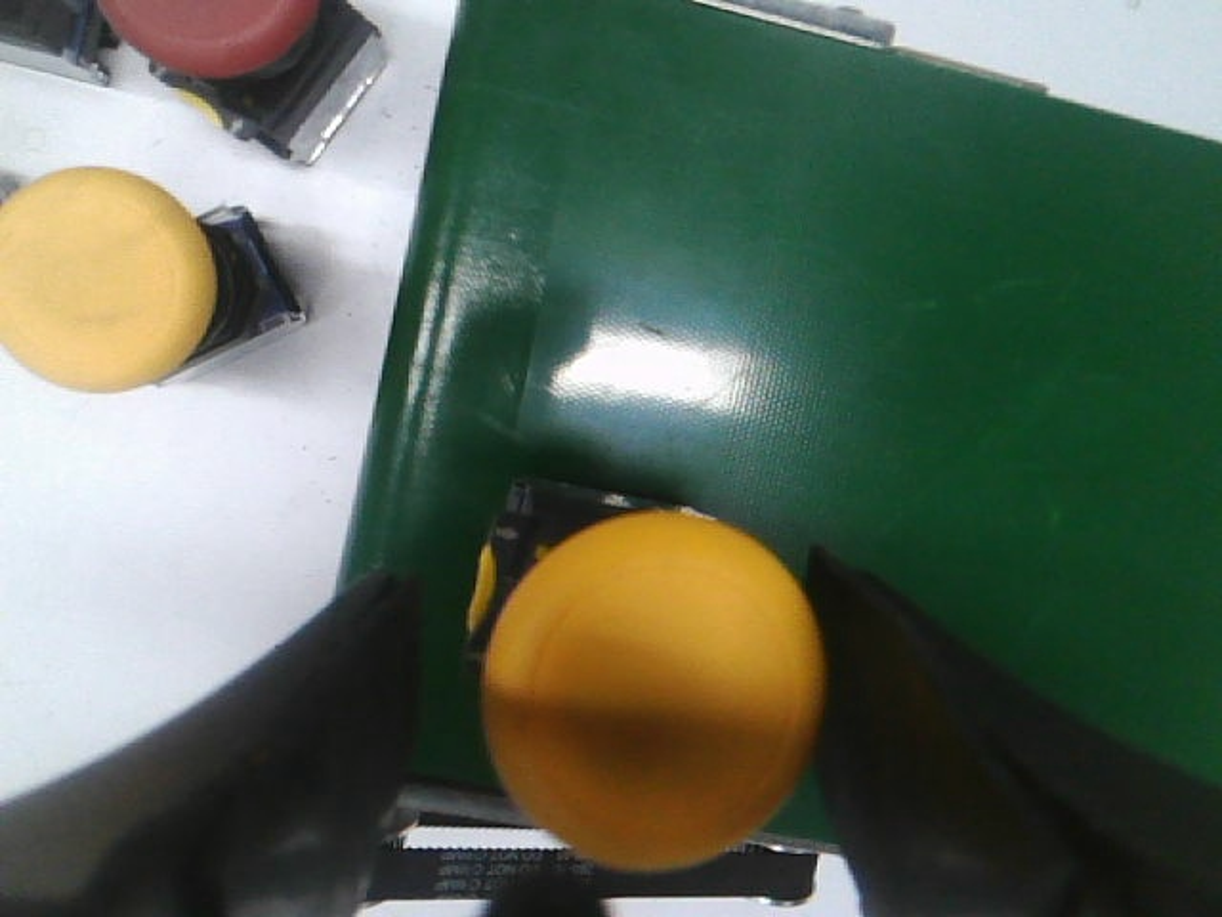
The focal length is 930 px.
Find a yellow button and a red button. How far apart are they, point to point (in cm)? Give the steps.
Yellow button: at (107, 276), depth ≈ 16.0 cm
Red button: at (214, 39), depth ≈ 16.0 cm
Offset across the image ≈ 4.4 cm
Depth offset = 16.0 − 16.0 = 0.0 cm
Total distance = √(offset across the image² + depth offset²) = √(4.4² + 0.0²) = 4.4 cm
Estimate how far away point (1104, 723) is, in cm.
19.0
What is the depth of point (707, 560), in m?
0.109
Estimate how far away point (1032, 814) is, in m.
0.075
